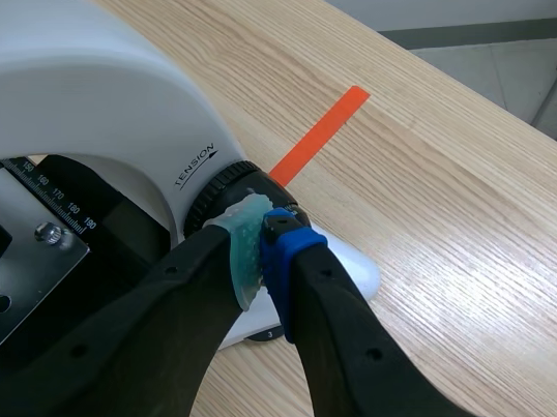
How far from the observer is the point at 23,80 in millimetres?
103

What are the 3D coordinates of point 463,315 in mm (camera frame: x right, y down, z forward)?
(150, 87, 319)

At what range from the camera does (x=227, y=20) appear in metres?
0.45

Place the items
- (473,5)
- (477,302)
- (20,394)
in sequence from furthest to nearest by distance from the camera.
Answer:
(473,5) → (477,302) → (20,394)

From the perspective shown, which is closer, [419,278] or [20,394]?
[20,394]

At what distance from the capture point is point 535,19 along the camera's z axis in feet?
4.68

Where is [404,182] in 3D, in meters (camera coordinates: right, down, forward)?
(0.115, -0.024, 0.366)

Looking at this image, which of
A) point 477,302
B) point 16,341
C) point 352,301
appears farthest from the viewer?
point 477,302

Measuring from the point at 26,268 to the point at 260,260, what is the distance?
10.4cm

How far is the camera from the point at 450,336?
0.32 meters

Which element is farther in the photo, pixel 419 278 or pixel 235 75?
pixel 235 75

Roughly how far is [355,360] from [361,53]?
411mm

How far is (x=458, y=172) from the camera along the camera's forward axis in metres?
0.36

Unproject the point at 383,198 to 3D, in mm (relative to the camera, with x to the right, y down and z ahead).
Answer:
(95, -9, 363)

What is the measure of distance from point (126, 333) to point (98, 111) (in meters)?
0.08

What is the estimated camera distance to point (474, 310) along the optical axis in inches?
12.59

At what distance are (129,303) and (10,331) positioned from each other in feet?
0.36

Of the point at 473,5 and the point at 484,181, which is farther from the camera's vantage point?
the point at 473,5

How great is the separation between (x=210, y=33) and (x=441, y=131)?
26.7 cm

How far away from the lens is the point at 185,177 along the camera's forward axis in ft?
0.61

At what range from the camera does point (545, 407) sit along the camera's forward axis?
0.29 meters

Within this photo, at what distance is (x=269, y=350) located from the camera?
0.33 metres

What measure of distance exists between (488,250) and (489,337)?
0.07 meters
